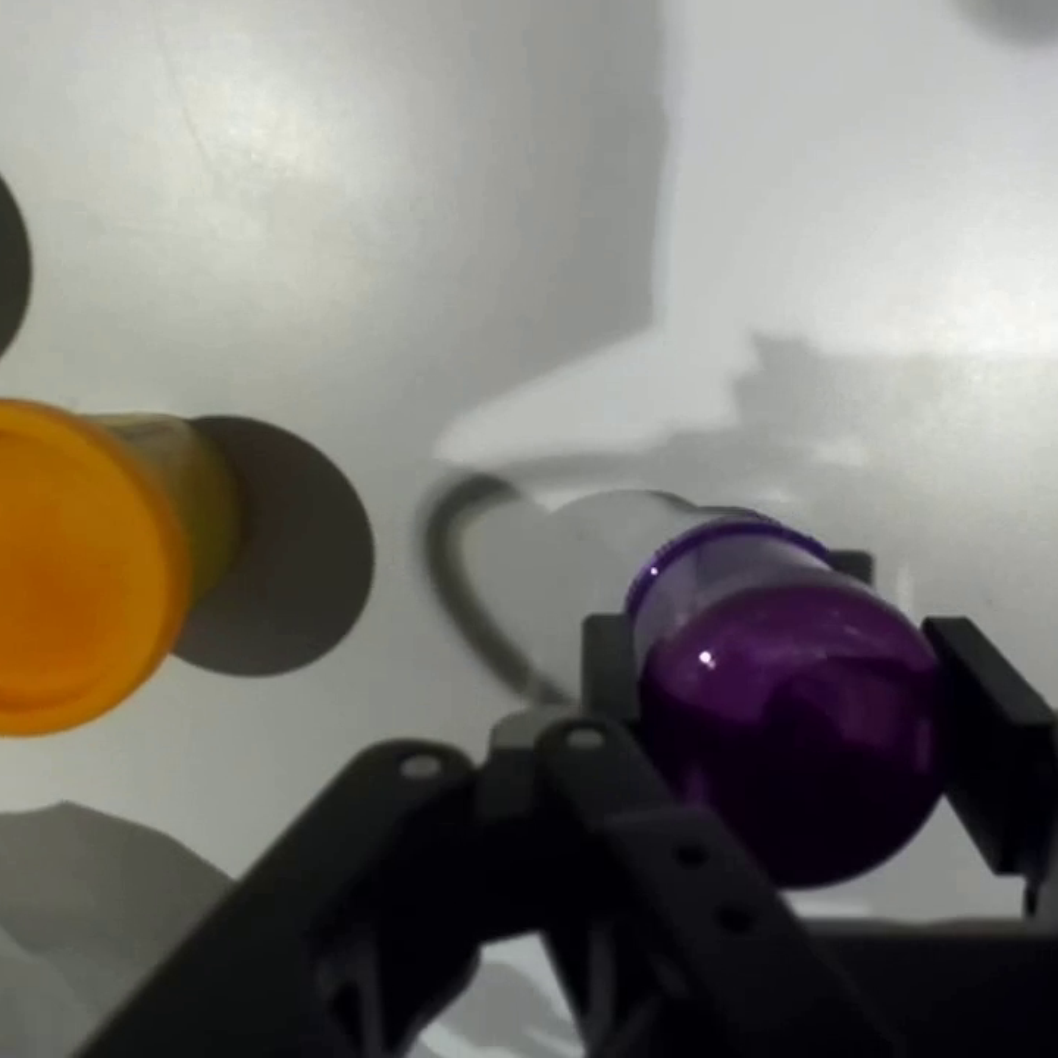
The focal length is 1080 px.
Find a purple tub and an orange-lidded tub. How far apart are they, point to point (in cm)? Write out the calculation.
Purple tub: at (792, 757), depth ≈ 14.4 cm
Orange-lidded tub: at (8, 567), depth ≈ 16.2 cm
Gap across the image ≈ 11.7 cm
Depth gap = 16.2 - 14.4 = 1.8 cm
Distance = sqrt(gap across the image^2 + depth gap^2) = sqrt(11.7^2 + 1.8^2) = 11.8 cm
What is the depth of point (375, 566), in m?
0.21
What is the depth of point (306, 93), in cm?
19.3
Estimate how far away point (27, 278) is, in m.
0.20
